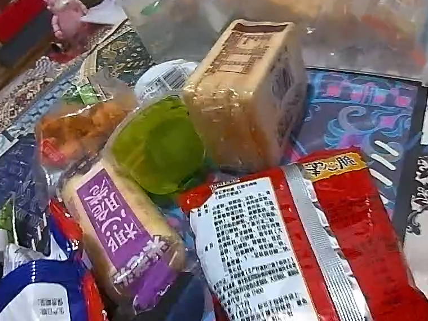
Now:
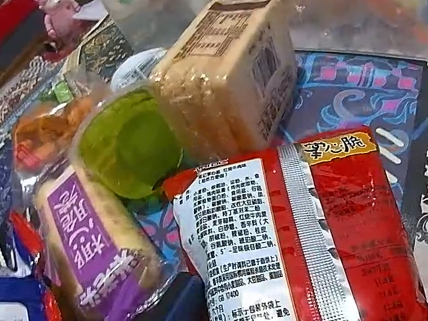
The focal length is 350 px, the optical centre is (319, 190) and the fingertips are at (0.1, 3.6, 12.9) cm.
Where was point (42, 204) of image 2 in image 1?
[70, 196]
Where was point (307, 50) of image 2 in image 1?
[316, 68]
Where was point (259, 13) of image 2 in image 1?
[278, 37]
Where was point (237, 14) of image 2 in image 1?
[258, 36]
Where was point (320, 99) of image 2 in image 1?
[327, 113]
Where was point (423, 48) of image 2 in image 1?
[419, 70]
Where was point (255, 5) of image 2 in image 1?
[274, 28]
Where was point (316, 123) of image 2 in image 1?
[323, 135]
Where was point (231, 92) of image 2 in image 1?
[256, 106]
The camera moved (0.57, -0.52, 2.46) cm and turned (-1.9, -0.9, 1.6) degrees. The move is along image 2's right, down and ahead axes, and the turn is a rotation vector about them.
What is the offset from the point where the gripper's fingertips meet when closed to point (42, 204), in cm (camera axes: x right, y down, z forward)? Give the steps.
Match in image 1: (70, 196)
Lens distortion: too large to triangulate
Depth ≈ 14.1 cm
Right of the camera ≈ -14.6 cm
Down from the camera ≈ 0.8 cm
Offset = (right, down, depth) - fingertips = (-14.6, 0.8, 14.1) - (0.1, 3.6, 12.9) = (-14.7, -2.8, 1.2) cm
Between the fingers? no
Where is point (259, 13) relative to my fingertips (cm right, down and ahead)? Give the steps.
Match in image 1: (278, 37)
Lens distortion: too large to triangulate
Depth ≈ 14.2 cm
Right of the camera ≈ -2.7 cm
Down from the camera ≈ -8.0 cm
Offset = (right, down, depth) - fingertips = (-2.7, -8.0, 14.2) - (0.1, 3.6, 12.9) = (-2.8, -11.6, 1.3) cm
Between the fingers? no
